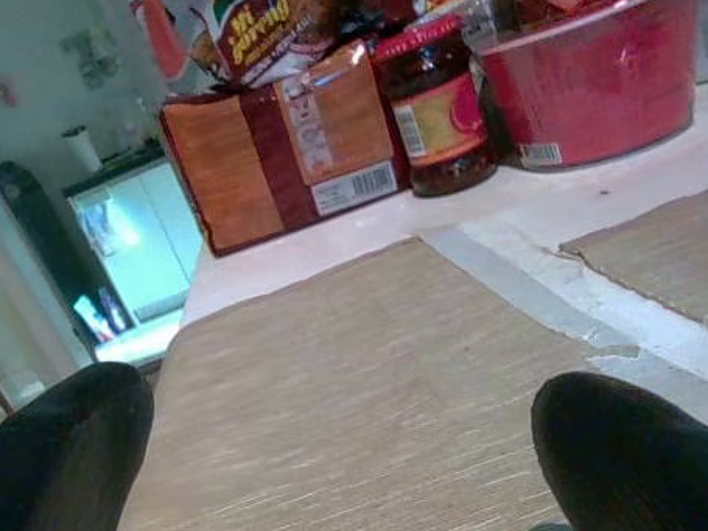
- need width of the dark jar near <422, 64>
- 0.054 m
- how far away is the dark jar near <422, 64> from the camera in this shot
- 0.405 m
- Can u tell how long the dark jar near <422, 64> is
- 0.110 m
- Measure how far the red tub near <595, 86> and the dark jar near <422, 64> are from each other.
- 0.107 m
